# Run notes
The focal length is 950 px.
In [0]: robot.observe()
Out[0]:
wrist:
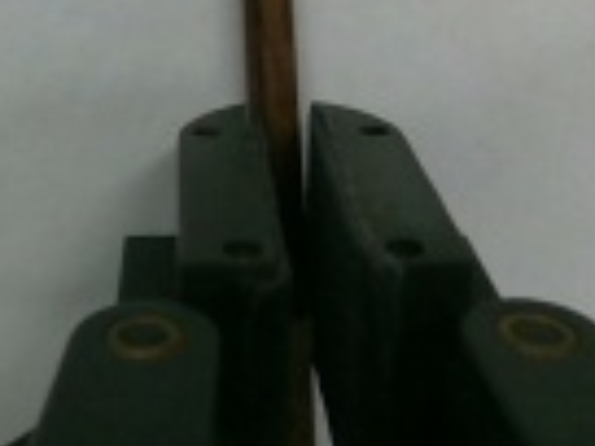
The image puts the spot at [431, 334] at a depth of 74 mm.
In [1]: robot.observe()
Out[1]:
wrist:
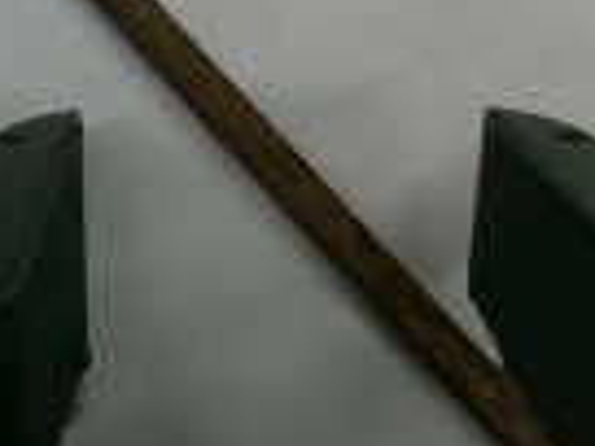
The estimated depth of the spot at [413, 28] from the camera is 117 mm.
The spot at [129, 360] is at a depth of 111 mm.
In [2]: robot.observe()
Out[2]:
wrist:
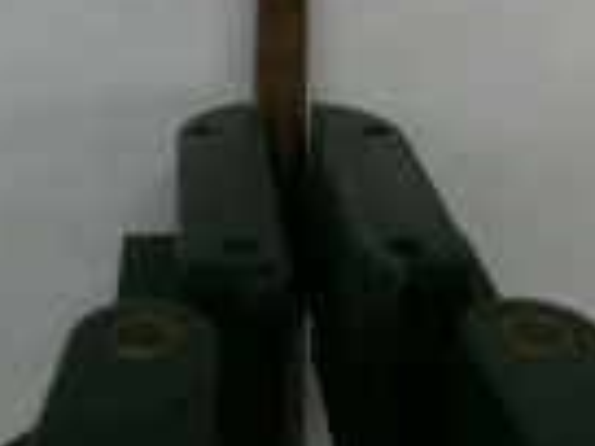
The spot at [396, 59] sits 114 mm from the camera.
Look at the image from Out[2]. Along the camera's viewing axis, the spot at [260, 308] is 72 mm out.
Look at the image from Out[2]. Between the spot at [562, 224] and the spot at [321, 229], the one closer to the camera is the spot at [321, 229].
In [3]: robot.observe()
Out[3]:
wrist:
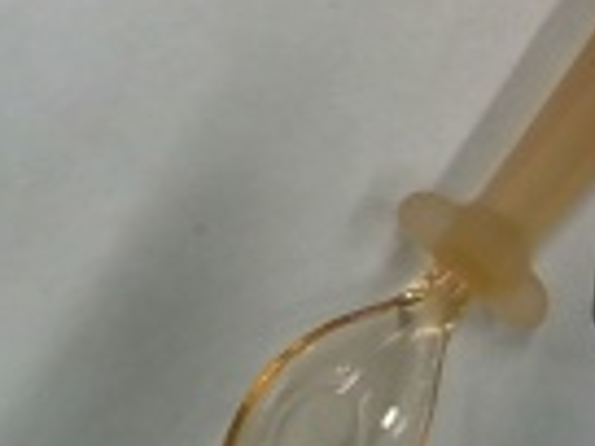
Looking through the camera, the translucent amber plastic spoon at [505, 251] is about 153 mm away.
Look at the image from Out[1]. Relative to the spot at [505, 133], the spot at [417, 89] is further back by 27 mm.
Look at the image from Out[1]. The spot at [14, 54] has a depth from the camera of 107 mm.
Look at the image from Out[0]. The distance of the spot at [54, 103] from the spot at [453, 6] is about 49 mm.
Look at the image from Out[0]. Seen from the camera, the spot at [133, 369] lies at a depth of 63 mm.
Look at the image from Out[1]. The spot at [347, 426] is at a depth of 117 mm.
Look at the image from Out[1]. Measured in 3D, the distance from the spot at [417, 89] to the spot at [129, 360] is 48 mm.
